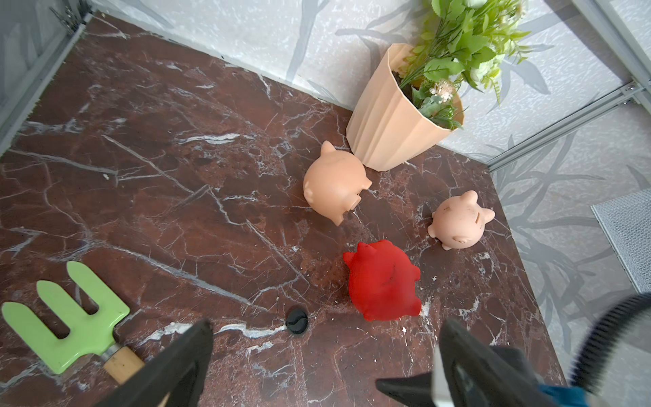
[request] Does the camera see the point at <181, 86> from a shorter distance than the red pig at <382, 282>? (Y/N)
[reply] N
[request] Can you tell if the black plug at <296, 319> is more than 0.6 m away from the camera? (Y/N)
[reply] N
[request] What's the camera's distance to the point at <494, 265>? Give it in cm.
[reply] About 62.9 cm from the camera.
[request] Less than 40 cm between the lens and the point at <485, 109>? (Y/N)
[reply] N
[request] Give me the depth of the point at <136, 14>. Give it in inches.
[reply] 16.8 in or so.
